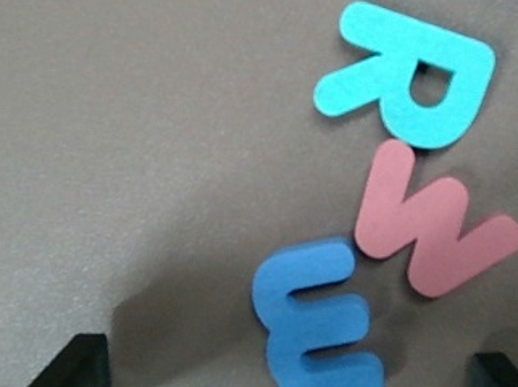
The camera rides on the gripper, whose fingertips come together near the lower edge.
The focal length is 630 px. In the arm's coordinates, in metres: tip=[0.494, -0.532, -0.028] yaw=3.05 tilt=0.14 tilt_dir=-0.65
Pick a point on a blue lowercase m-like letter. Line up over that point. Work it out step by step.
Blue lowercase m-like letter: at (330, 384)
Where the gripper would land: (293, 370)
Offset right in the image ≈ 0.013 m
Offset up in the image ≈ 0.007 m, after correcting for the viewing angle (in raw pixels, the point is below the landing spot)
Image right, in the arm's axes = (cos(yaw), sin(yaw)) = (cos(3.05), sin(3.05)) = (-0.996, 0.091)
Image up, in the arm's axes = (-sin(yaw), cos(yaw)) = (-0.091, -0.996)
Move = offset right × image right + offset up × image up = 0.013 × (-0.996, 0.091) + 0.007 × (-0.091, -0.996) = (-0.014, -0.006) m
Goal = tip + move = (0.494, -0.532) + (-0.014, -0.006) = (0.480, -0.538) m
Length of the move = √((-0.014)² + (-0.006)²) = 0.015 m
Already lined up (within 0.02 m)? 0.015 < 0.02, so yes
